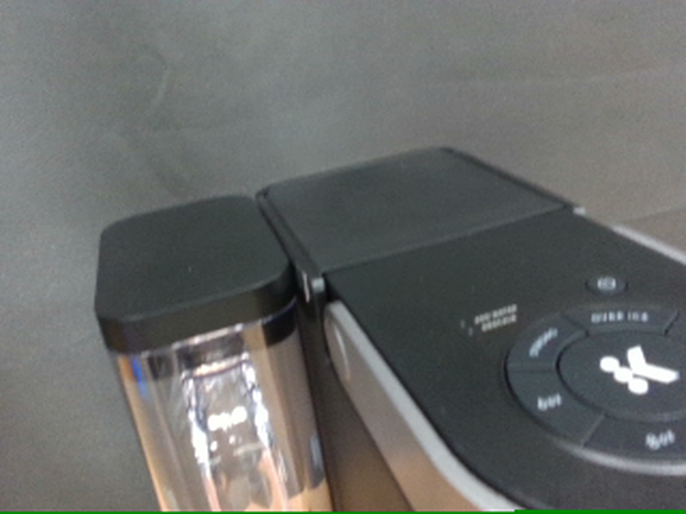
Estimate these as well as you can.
the round button panel @ (612, 386) depth estimate: 164 millimetres
extra camera distance the spot at pixel (3, 69) compared to the spot at pixel (537, 249): 160 millimetres
range the round button panel @ (612, 386) to the spot at pixel (3, 69): 394 millimetres
closer to camera (the spot at pixel (217, 168) vs the spot at pixel (543, 230)): the spot at pixel (543, 230)
point-to-point distance the spot at pixel (131, 95)–the spot at pixel (217, 168): 70 millimetres
direct distance the spot at pixel (537, 249)–the spot at pixel (431, 198): 76 millimetres
